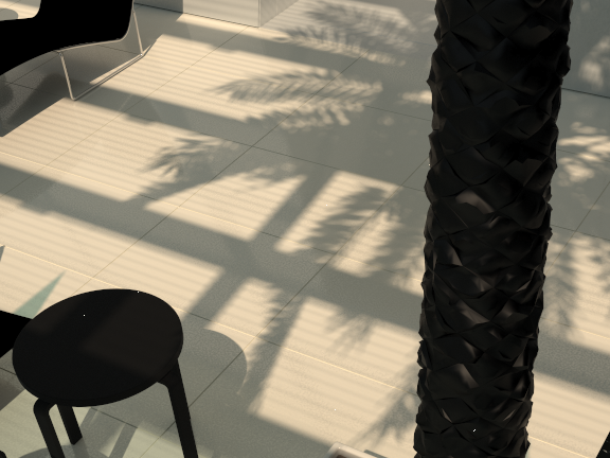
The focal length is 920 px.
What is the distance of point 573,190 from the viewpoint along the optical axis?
5791 mm

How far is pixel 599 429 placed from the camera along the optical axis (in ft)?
13.5

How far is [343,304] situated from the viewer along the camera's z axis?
501 cm

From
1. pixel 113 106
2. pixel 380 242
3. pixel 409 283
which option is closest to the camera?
pixel 409 283

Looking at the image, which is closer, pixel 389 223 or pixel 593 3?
pixel 389 223

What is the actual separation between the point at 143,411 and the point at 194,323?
681 millimetres

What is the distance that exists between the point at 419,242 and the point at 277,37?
3.07m

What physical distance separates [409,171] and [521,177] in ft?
14.2

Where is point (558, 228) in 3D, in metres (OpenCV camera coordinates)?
(1.48, 0.00, 5.47)

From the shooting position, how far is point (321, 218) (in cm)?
571

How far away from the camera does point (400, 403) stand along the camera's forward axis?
4.36 m

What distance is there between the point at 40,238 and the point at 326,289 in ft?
6.09

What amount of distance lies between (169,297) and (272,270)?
1.97 feet

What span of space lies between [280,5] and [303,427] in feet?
16.0

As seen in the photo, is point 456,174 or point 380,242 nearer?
point 456,174

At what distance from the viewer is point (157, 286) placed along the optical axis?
17.3 ft

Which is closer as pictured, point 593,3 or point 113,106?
point 593,3

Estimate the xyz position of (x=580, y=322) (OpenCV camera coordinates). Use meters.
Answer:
(1.43, 0.48, 4.76)

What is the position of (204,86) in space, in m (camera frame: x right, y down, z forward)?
(-0.75, -1.04, 7.29)

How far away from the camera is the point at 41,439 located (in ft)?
14.2

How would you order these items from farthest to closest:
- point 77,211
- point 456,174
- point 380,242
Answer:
point 77,211
point 380,242
point 456,174

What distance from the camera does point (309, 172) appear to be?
6.17 metres

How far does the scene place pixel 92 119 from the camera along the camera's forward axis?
6977 mm
